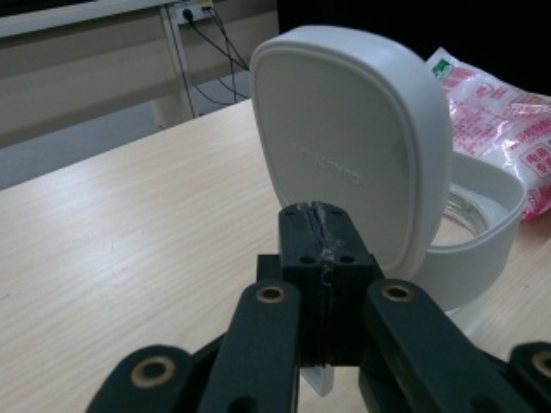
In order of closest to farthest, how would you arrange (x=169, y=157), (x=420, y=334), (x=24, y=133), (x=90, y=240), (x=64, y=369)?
(x=420, y=334) < (x=64, y=369) < (x=90, y=240) < (x=169, y=157) < (x=24, y=133)

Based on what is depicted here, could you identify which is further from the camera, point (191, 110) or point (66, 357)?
point (191, 110)

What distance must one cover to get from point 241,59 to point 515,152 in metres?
1.63

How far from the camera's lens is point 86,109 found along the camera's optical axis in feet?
5.01

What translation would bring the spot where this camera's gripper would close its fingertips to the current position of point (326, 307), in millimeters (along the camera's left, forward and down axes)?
(0, -32, 15)

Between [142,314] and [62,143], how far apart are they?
227.8 centimetres

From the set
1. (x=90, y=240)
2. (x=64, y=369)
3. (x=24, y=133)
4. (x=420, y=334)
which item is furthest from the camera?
(x=24, y=133)

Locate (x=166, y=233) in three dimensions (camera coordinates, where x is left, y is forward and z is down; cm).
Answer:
(9.6, 33.2, 2.4)

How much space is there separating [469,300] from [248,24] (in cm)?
176.5

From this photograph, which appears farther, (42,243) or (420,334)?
(42,243)

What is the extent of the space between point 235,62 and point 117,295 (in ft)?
5.36

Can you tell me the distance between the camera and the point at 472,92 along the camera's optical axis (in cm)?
37.5

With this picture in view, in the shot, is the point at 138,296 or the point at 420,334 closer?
the point at 420,334

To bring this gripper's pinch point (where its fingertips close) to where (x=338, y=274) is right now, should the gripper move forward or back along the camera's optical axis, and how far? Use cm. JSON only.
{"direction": "back", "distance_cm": 3.4}

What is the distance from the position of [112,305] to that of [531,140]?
34.3 centimetres

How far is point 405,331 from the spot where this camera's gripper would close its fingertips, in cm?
5.5

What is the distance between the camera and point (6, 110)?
1369 mm

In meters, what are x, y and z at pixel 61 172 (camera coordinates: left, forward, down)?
(0.260, 0.455, -0.041)

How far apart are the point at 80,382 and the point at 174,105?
1.75 meters

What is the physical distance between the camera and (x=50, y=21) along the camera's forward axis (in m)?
1.26

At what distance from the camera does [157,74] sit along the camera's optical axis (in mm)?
1611

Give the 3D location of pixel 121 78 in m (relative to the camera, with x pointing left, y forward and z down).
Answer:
(0.634, 1.543, -0.529)

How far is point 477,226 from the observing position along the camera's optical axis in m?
0.18

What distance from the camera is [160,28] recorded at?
1527mm

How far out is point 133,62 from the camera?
1.54 meters

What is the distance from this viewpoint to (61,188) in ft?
1.38

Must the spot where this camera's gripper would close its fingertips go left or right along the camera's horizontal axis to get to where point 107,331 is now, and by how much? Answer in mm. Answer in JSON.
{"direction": "left", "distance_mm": 123}
